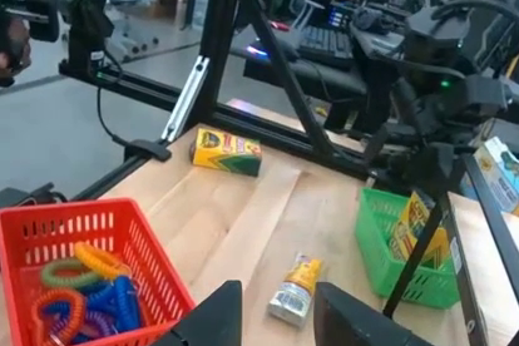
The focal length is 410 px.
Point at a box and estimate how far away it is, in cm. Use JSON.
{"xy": [223, 151], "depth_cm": 57.5}
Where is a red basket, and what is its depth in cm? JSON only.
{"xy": [40, 230], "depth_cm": 34.3}
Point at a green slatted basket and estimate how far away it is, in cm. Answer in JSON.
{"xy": [433, 292], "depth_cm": 42.1}
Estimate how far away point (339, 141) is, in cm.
78.9
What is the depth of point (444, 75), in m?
0.45
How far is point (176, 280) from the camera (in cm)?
30.4
